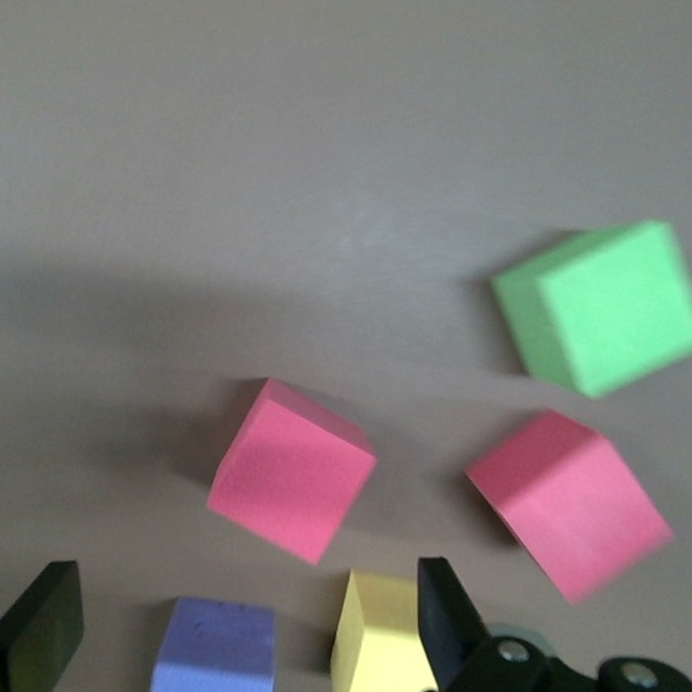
If the gripper were lined up over the light blue block located at (217, 652) but meant to reach the pink block located at (556, 480), which way should it shift in the image, left or right? Format: JSON

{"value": "right"}

If a sideways scanning beam hits the yellow block located at (381, 673) after the pink block located at (556, 480), is it travelling toward the left or right? Format: JSON

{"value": "left"}

Picture this frame reflected across its horizontal center line. On which side of the yellow block located at (381, 673), right or left, does the light blue block located at (217, 652) land? Format: JSON

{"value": "left"}

